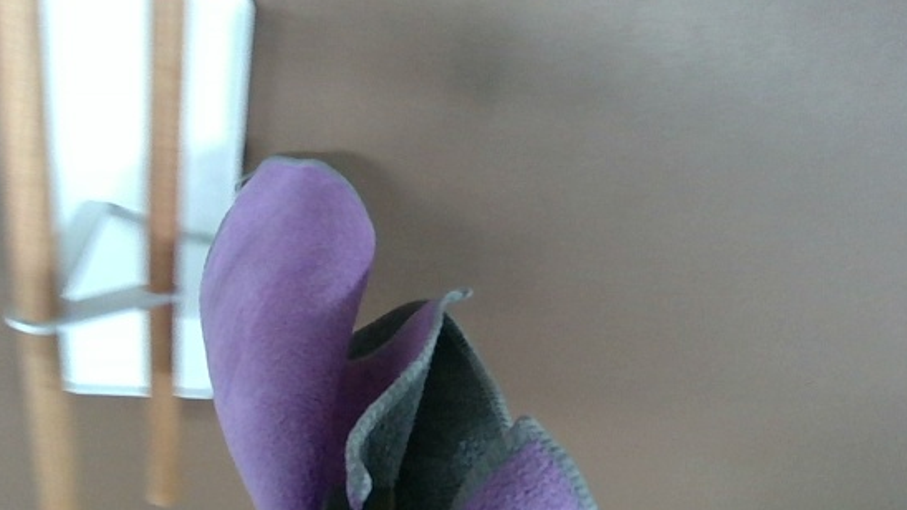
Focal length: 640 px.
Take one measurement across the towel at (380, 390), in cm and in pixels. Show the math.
True size ≈ 7.1 cm
Opposite edges: (242, 478), (466, 337)
Size in pixels = √((466 - 242)² + (478 - 337)²) = 265 px
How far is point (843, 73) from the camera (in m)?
0.391
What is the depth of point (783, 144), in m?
0.408
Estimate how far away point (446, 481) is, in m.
0.161
